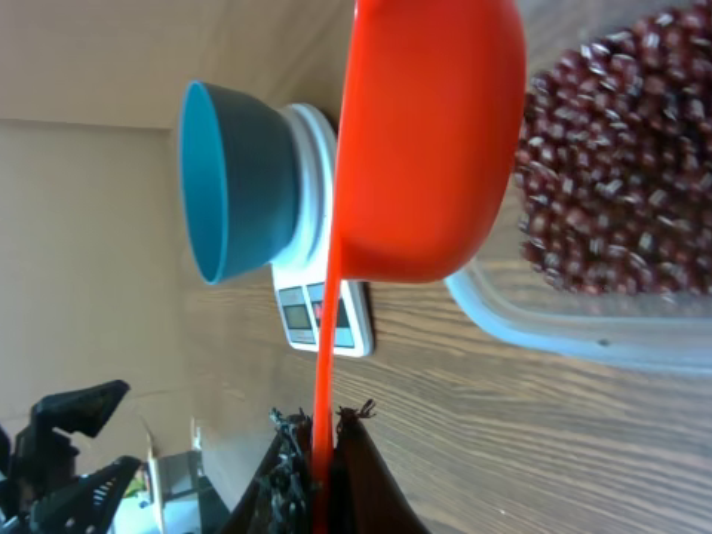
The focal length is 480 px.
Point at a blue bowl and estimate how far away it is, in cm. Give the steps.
Location: (239, 178)
Endpoints: (227, 90), (250, 271)
Apparent span = sqrt((250 - 227)^2 + (271 - 90)^2) = 182 px
True span ≈ 13.8 cm
Depth = focal length * true span / apparent span = 480 * 13.8 / 182 = 36.4 cm
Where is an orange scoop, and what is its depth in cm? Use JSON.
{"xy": [433, 91], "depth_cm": 9.0}
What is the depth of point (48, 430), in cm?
45.0
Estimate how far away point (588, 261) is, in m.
0.16
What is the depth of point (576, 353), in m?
0.13
